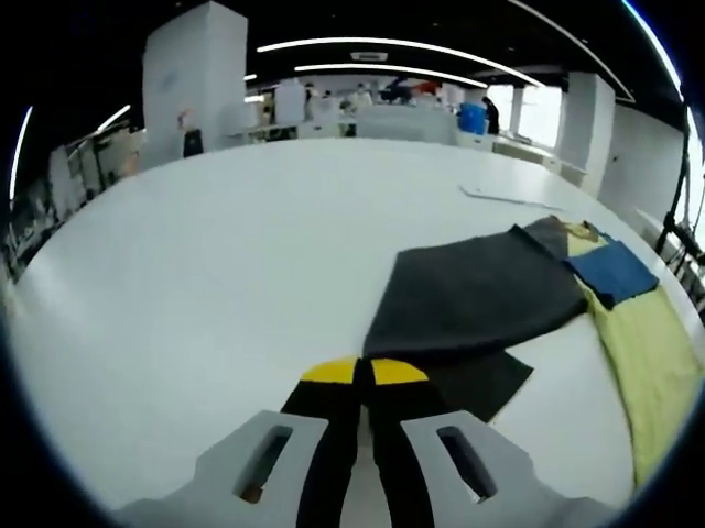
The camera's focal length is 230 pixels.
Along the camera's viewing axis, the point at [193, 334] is 0.12 m out.
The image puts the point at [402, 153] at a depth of 0.60 m.
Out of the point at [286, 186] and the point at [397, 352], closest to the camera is the point at [397, 352].
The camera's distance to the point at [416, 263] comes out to 0.19 m.
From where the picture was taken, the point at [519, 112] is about 3.89 m away.
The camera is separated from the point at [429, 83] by 4.66 m.
